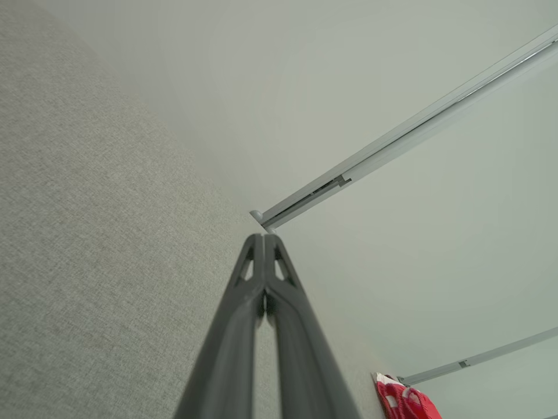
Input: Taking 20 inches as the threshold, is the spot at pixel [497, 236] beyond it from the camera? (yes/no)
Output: Yes
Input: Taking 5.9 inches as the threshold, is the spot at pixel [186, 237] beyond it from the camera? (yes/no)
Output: Yes
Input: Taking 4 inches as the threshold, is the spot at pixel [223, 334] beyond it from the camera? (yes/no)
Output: No
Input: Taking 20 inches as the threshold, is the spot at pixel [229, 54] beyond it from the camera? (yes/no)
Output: Yes
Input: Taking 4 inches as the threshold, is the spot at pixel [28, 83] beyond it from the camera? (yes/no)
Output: Yes
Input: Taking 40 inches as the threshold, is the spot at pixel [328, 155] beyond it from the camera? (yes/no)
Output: No
